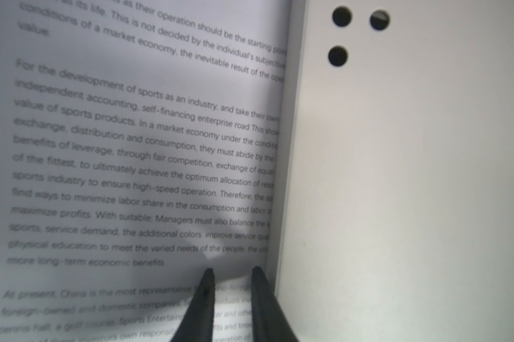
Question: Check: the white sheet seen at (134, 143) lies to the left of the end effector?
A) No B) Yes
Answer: B) Yes

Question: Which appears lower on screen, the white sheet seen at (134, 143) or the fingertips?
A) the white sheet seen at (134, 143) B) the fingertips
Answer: B) the fingertips

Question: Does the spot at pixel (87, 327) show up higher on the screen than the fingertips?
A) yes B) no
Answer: B) no

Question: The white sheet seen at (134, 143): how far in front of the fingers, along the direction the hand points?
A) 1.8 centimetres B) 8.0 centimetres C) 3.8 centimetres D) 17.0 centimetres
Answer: A) 1.8 centimetres

